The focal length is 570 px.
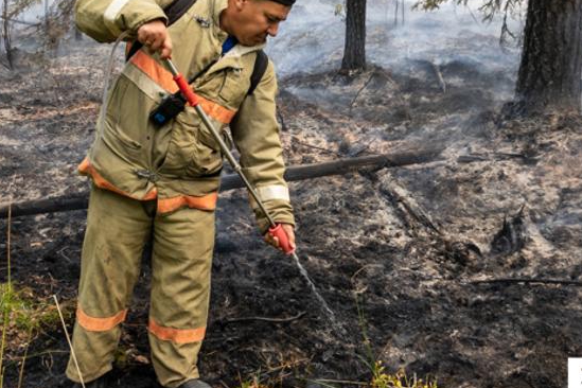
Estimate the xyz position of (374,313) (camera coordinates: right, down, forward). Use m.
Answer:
(0.56, 0.80, 3.89)

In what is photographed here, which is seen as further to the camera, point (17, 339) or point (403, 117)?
point (403, 117)

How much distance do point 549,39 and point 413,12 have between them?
677 inches

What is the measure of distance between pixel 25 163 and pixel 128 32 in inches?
201

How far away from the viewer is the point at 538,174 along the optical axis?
5659 millimetres

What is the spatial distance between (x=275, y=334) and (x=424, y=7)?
8.39 m

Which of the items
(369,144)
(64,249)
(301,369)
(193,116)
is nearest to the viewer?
(193,116)

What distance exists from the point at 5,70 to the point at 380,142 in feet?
33.8

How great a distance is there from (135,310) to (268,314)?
0.91 meters

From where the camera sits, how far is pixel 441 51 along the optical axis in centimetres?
1256

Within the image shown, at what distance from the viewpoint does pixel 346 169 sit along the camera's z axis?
6248 millimetres

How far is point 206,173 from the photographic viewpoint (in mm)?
2947

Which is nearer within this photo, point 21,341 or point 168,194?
point 168,194

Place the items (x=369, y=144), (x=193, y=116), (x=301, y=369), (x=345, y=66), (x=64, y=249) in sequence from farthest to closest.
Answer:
(x=345, y=66), (x=369, y=144), (x=64, y=249), (x=301, y=369), (x=193, y=116)

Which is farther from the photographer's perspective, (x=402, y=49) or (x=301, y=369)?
(x=402, y=49)

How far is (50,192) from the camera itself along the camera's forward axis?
613cm

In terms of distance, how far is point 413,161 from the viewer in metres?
6.40

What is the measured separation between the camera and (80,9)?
269 centimetres

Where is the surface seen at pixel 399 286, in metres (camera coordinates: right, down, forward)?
(0.79, 0.67, 4.20)

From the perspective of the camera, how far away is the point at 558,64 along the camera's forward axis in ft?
21.0

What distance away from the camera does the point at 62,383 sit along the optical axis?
3218mm

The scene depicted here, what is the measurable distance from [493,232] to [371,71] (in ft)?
21.6

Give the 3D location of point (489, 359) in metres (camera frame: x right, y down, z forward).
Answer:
(1.13, 0.94, 3.31)
